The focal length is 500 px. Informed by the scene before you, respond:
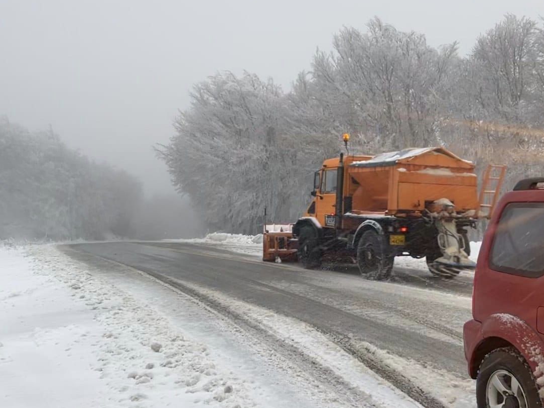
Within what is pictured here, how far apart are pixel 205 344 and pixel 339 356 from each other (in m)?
1.68

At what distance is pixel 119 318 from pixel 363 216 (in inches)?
263

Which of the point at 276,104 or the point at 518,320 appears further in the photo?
the point at 276,104

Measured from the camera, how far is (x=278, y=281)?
11.6m

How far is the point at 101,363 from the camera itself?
5573mm

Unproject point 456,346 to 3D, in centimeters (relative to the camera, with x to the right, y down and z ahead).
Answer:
(221, 171, 583)

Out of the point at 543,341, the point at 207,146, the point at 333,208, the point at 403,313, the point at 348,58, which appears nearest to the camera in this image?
the point at 543,341

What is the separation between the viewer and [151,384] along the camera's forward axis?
485 centimetres

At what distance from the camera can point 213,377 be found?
5.02 metres

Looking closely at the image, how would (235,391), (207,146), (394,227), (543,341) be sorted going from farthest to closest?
(207,146) > (394,227) > (235,391) > (543,341)

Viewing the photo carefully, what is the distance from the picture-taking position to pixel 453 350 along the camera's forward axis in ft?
18.6

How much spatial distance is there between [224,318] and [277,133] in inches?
1197

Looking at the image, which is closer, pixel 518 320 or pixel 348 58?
pixel 518 320

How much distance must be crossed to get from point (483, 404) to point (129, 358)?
150 inches

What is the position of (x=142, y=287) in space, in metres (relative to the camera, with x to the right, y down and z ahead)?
(-2.73, 1.77, 11.01)

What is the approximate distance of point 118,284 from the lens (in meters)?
11.4

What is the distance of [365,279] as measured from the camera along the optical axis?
465 inches

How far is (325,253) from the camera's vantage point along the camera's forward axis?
1484cm

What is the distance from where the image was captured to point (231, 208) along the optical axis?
3840 cm

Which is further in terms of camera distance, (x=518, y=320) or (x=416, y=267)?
(x=416, y=267)

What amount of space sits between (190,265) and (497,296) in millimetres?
12464

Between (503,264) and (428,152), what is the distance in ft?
29.0

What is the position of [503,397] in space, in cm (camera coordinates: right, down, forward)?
(157, 131, 327)
